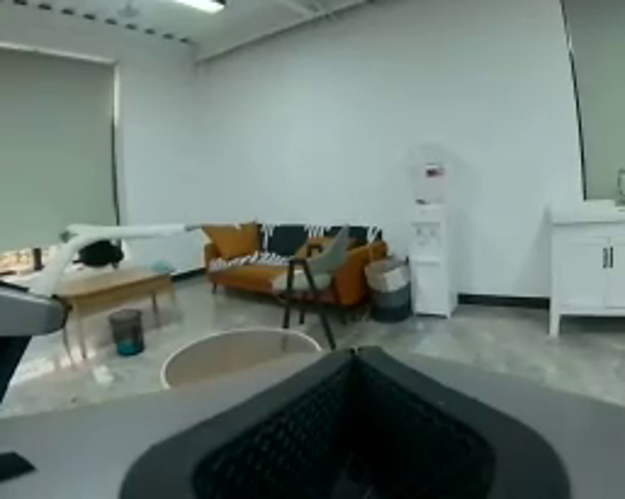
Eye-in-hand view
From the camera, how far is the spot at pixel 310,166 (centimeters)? roughly 338.6 cm
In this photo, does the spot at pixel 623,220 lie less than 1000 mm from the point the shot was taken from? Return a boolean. false
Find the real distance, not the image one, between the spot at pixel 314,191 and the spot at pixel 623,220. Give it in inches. roughly 98.6 in
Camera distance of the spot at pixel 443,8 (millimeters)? roughly 2346 mm
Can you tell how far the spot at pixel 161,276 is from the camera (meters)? roughly 2.876 m
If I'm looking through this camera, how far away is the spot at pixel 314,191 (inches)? roughly 134.2 in
